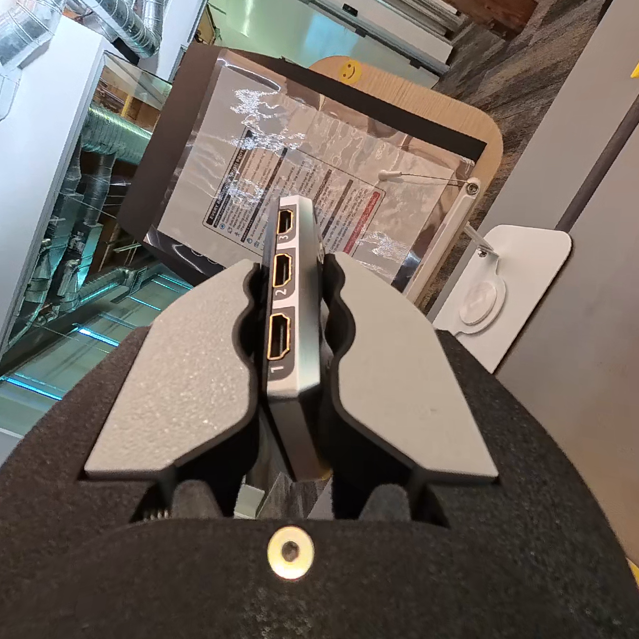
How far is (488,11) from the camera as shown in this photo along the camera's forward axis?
2369 millimetres

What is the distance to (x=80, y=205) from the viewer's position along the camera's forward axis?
11.639ft

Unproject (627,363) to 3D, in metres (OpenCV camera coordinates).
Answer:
(0.244, 0.031, 0.326)

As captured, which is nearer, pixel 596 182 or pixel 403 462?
pixel 403 462

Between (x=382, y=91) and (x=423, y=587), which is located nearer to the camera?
(x=423, y=587)

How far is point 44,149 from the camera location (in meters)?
2.302

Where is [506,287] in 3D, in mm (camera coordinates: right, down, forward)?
(229, -45, 485)

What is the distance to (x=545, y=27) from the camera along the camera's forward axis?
217.3 cm

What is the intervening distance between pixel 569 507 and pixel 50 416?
90mm

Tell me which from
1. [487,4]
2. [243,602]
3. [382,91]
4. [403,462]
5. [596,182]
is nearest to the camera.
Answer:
[243,602]

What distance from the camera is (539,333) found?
418 mm

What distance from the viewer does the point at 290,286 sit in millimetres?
108

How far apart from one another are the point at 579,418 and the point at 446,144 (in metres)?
0.279

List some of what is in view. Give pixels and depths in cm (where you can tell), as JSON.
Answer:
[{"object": "clear stand", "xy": [309, 176]}, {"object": "grey table", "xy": [636, 372], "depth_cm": 31.7}, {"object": "slim grey HDMI switch", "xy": [294, 343], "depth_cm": 9.5}]

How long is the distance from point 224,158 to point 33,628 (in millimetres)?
448

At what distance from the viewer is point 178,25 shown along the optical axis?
10.505 ft

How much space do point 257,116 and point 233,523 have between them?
1.452ft

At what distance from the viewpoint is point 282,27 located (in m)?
3.841
